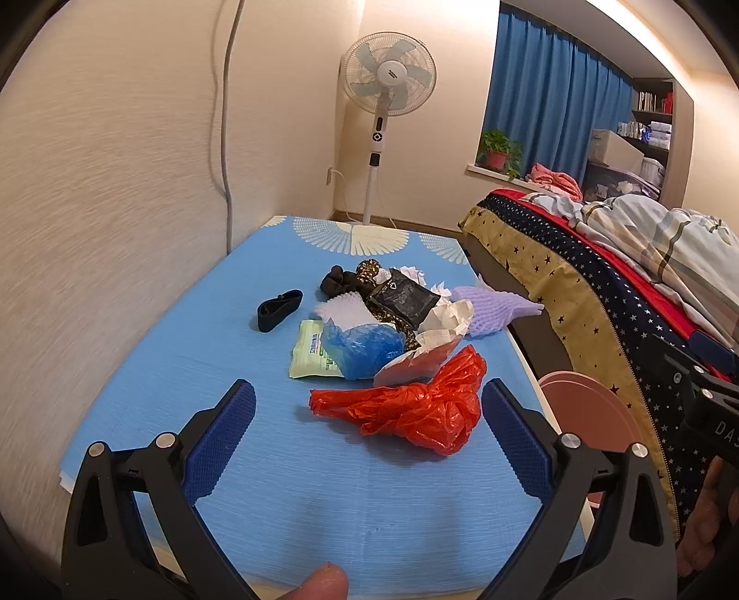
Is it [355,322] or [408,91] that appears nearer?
[355,322]

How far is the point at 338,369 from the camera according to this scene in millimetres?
279

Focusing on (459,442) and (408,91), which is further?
(408,91)

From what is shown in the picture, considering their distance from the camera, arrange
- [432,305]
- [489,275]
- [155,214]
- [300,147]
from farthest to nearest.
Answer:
[489,275], [300,147], [432,305], [155,214]

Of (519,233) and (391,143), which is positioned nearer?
(519,233)

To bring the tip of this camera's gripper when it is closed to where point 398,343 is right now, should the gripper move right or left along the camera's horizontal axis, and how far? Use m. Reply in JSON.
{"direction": "right", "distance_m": 0.026}

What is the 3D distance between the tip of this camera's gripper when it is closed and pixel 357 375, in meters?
0.131

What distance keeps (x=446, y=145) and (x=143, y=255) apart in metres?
1.595

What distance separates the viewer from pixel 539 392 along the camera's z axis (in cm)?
28.2

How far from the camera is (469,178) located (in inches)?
59.49

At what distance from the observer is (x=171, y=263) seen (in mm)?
297

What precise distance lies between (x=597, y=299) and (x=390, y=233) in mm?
482

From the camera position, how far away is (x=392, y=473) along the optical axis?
0.198m

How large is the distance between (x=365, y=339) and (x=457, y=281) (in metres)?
0.307

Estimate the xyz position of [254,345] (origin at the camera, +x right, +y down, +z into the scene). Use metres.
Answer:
(-0.130, 0.049, 0.298)

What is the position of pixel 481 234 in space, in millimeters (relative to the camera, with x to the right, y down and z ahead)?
(462, -279, 1106)

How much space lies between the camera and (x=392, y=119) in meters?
1.334

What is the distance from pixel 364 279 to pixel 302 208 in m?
0.636

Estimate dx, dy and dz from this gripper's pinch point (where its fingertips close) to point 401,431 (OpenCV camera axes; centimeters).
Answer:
(2.4, 6.5, 7.0)

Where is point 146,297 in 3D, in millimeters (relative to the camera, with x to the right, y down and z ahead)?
(-259, -4, 256)

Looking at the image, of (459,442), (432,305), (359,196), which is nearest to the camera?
(459,442)

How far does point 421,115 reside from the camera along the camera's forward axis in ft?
4.319

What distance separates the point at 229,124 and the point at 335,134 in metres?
1.050

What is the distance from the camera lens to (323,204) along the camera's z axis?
1.312 meters

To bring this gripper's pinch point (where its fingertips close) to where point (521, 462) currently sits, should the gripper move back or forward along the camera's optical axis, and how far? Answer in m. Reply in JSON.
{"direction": "back", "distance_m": 0.060}

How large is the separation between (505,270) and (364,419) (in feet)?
2.693

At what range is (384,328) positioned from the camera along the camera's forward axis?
0.256 metres
